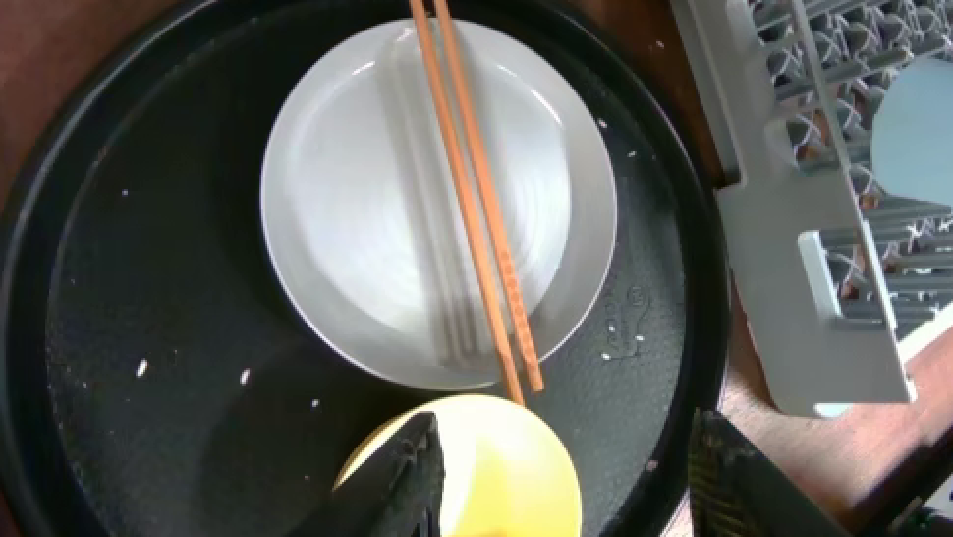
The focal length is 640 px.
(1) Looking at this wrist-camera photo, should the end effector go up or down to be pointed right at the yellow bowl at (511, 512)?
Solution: Down.
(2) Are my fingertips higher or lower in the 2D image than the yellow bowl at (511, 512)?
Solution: Higher.
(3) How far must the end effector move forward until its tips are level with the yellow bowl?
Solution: About 15.8 cm.
